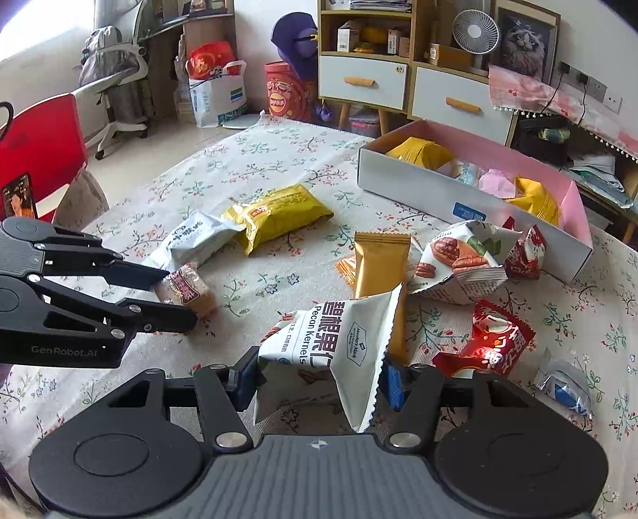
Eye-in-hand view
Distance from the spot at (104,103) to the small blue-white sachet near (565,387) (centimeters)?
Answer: 238.3
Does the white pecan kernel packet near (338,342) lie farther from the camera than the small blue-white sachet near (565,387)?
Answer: no
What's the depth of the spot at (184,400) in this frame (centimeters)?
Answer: 8.0
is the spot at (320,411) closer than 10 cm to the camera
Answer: no
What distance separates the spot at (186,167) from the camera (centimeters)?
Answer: 37.2
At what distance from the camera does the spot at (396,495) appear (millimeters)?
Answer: 40
